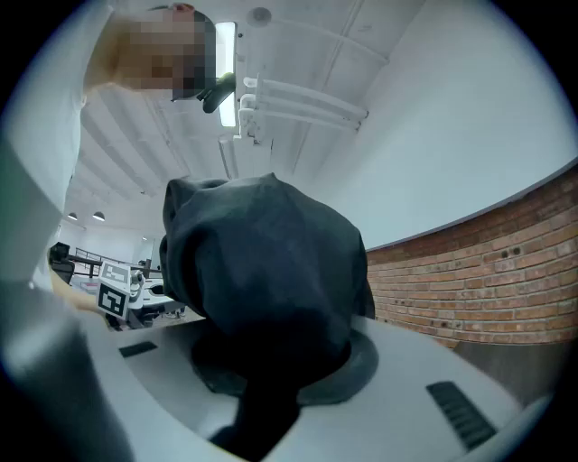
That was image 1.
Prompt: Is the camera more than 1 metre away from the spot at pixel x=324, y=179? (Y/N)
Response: Y

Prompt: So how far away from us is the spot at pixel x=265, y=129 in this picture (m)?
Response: 1.80 metres

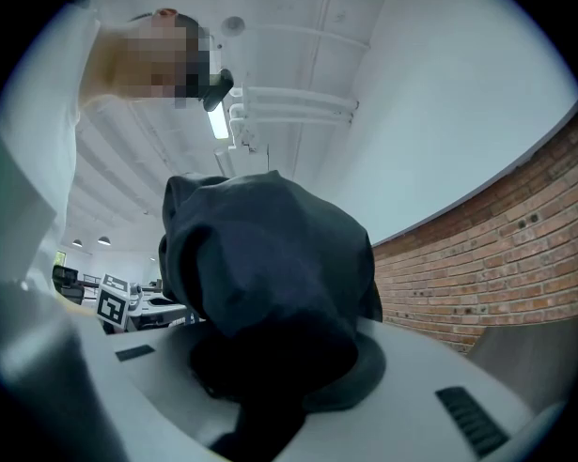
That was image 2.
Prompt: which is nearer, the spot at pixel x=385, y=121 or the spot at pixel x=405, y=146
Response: the spot at pixel x=405, y=146

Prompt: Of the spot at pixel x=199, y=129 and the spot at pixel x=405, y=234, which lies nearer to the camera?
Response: the spot at pixel x=405, y=234

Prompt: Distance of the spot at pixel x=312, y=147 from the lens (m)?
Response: 2.07 metres

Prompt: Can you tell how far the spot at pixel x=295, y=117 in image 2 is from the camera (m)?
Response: 1.30 metres

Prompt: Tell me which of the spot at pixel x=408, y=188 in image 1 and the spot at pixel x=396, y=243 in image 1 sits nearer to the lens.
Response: the spot at pixel x=408, y=188 in image 1

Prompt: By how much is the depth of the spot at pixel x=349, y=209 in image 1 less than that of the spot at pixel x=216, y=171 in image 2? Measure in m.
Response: 1.24 metres

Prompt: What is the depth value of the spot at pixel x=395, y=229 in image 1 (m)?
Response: 0.86 metres

